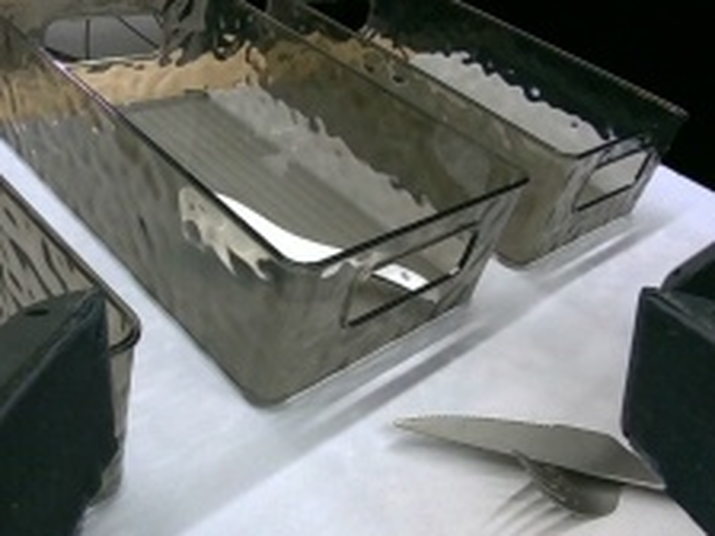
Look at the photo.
1. Work out whether the spot at pixel 451,113 or the spot at pixel 384,260 is the more distant one.
the spot at pixel 451,113
2. For this image, determine the depth of the spot at pixel 480,512. Give it in inches.
10.6in
3. What distance is the spot at pixel 276,311 from the camera at? Give it in inches.
9.8in
